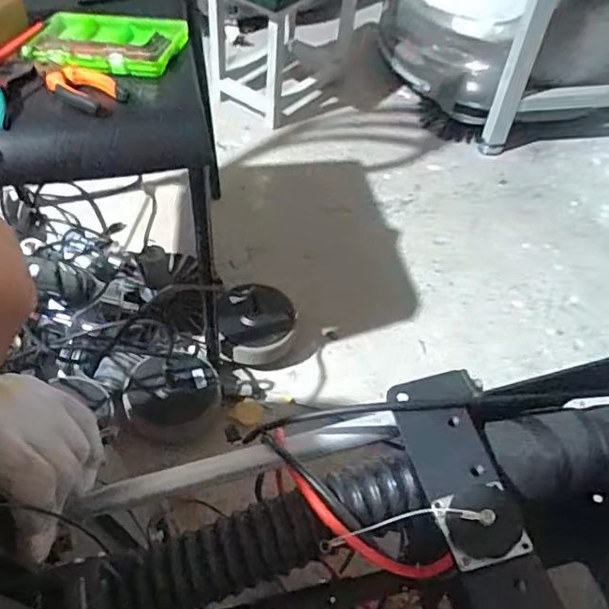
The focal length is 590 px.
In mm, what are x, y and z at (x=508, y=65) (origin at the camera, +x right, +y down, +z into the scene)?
(423, -499, 1368)

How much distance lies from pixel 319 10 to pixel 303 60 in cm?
29.2

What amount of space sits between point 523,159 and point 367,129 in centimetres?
35.9

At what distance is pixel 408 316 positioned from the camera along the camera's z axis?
112.2 cm

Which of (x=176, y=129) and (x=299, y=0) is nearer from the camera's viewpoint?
(x=176, y=129)

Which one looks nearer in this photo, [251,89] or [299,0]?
[299,0]

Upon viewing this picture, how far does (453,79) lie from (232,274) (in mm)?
713

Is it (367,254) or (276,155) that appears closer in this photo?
(367,254)

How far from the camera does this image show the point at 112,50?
70.2 centimetres

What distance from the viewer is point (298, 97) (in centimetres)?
149.7

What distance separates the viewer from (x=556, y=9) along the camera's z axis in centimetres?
134.9

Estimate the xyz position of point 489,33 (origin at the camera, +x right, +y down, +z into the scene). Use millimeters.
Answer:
(388, -574, 1390)

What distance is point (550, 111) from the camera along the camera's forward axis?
55.55 inches

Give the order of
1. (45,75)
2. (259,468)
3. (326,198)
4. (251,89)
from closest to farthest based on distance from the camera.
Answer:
(259,468)
(45,75)
(326,198)
(251,89)

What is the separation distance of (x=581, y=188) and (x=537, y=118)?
186mm

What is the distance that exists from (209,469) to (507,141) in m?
1.309

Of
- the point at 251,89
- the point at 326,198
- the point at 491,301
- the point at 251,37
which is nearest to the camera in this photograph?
the point at 491,301

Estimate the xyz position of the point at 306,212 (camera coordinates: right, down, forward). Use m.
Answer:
(0.000, -0.190, 1.274)

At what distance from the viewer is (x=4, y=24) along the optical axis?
0.710 metres

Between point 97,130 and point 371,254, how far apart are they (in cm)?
67.2

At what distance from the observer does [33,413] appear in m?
0.274

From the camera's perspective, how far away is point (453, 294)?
1.125 metres

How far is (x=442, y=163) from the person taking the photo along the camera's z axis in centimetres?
139.8
